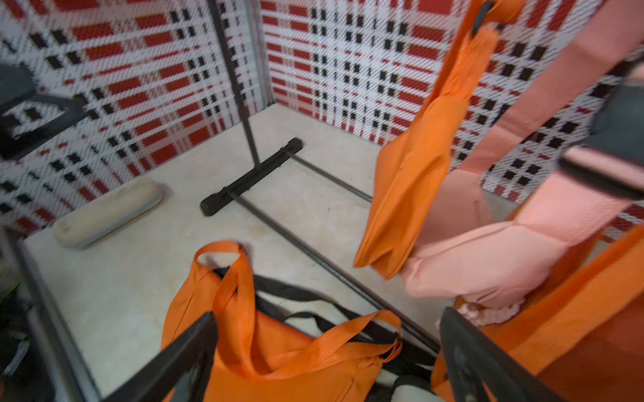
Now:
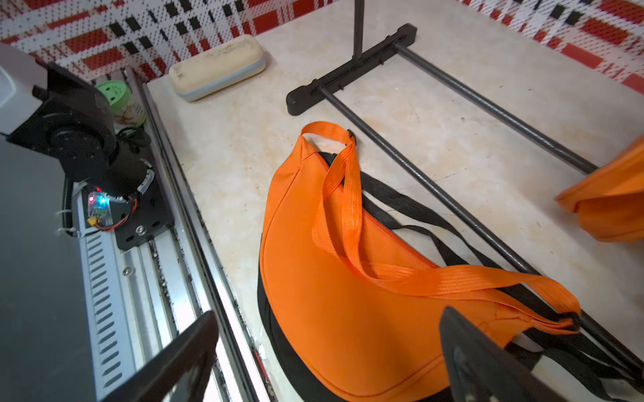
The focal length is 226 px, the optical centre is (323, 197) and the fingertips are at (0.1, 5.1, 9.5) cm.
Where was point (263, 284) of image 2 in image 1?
out of view
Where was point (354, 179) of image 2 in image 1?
[247, 284]
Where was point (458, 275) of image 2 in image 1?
[327, 340]
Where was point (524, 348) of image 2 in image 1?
[384, 385]
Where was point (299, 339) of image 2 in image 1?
out of view
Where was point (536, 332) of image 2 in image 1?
[389, 364]
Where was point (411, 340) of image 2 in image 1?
out of view
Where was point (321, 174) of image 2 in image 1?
[213, 292]
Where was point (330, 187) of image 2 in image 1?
[223, 301]
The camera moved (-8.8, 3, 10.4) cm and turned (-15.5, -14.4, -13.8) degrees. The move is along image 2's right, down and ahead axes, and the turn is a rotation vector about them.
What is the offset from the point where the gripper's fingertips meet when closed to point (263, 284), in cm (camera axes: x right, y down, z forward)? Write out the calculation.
Match in image 1: out of view, so can't triangulate
Depth by eye ≈ 24.5 cm
Right of the camera ≈ -6.5 cm
Down from the camera ≈ 8.7 cm
Offset = (right, down, depth) − fingertips = (-6.5, 8.7, 24.5) − (0.1, 5.1, 9.5) = (-6.6, 3.6, 15.0) cm
Between the fingers? no
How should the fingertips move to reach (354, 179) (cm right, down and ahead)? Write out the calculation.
Match in image 1: (247, 284)
Lens distortion: small
Corrected for the turn = (247, 284) rotated by (15.5, 14.4, 13.8) degrees = (299, 205)
Disparity in x = 299 − 354 = -55 px
Pixels from centre = 299 − 323 = -24 px
Depth = (focal length × move right − pixels from centre × move ahead) ÷ disparity = (226 × (-8.8) − (-24) × 10.4) ÷ (-55) = (-1988.8 − (-249.6)) ÷ (-55) = -1739.2 ÷ (-55) = 31.6 cm
Right of the camera = (x − centre x) × depth ÷ focal length = (354 − 323) × 31.6 ÷ 226 = 4.3 cm
Down from the camera = (y − centre y) × depth ÷ focal length = (179 − 197) × 31.6 ÷ 226 = -2.5 cm
Offset = (right, down, depth) − fingertips = (4.3, -2.5, 31.6) − (0.1, 5.1, 9.5) = (4.2, -7.6, 22.1) cm
Between the fingers? no
